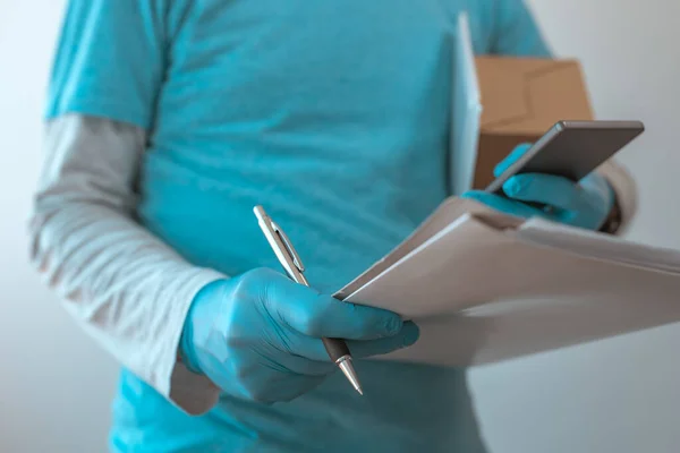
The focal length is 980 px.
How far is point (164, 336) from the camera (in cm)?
74.9
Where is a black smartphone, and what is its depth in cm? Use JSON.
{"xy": [571, 150], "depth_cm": 71.6}
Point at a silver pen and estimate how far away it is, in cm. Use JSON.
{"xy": [298, 276], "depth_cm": 68.6}
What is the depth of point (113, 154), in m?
0.822
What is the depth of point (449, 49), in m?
0.957
